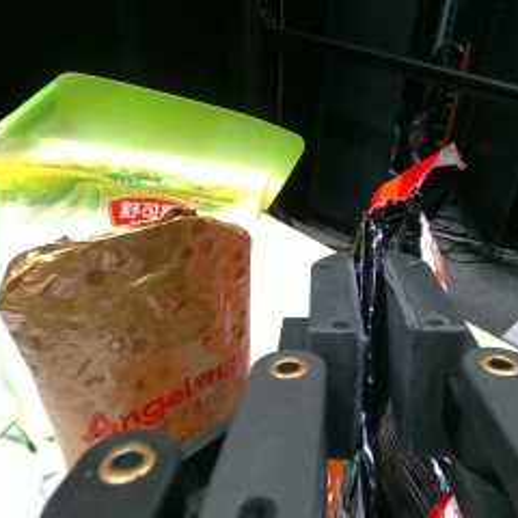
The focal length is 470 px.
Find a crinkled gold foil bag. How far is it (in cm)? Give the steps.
Pixel: (124, 305)
Edges: (26, 364), (249, 311)
Size in the image = sqrt((249 - 26)^2 + (364 - 311)^2) = 229 px
Real size ≈ 8.6 cm
Depth = focal length * real size / size in the image = 470 * 8.6 / 229 = 17.7 cm
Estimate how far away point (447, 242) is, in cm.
189.0
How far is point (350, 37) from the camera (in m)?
1.496
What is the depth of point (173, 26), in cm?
127.3
